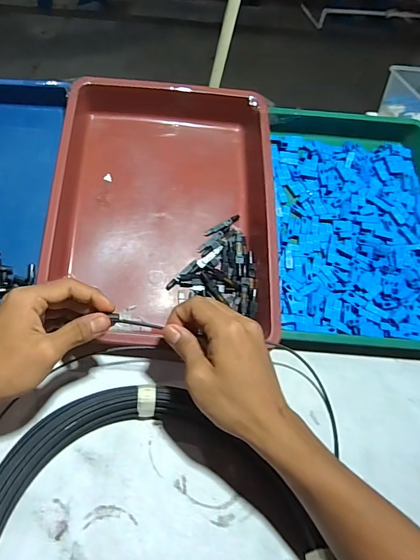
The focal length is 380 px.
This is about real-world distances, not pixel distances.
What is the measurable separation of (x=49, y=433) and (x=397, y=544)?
0.853 feet

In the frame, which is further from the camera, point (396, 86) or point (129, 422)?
point (396, 86)

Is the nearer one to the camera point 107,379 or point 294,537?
point 294,537

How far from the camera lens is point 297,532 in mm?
352

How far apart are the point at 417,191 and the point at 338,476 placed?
414 millimetres

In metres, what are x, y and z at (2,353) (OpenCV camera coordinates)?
(-0.162, 0.055, 0.274)

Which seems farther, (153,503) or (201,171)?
(201,171)

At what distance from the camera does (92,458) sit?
352 mm

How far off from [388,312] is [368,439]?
14.7cm

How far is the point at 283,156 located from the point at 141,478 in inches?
17.18

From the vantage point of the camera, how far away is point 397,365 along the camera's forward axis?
1.631 feet

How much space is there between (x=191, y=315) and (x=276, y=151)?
31.9 centimetres

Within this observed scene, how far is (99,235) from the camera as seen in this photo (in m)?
0.468

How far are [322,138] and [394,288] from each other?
0.230 metres

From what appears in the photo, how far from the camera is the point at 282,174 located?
0.546 metres

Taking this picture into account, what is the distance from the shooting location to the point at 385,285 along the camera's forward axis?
0.508 metres

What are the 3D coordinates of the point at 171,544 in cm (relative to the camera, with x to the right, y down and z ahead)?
(-3.7, 21.2, 33.0)

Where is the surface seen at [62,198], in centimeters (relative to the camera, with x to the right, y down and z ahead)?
(-17.8, -9.8, 42.4)

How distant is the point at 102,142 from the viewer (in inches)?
19.86

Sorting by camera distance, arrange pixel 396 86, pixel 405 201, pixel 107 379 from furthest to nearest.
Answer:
1. pixel 396 86
2. pixel 405 201
3. pixel 107 379

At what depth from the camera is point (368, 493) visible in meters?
0.305

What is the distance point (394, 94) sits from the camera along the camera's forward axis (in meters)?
0.676

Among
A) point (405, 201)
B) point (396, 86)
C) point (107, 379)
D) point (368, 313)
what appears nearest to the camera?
point (107, 379)
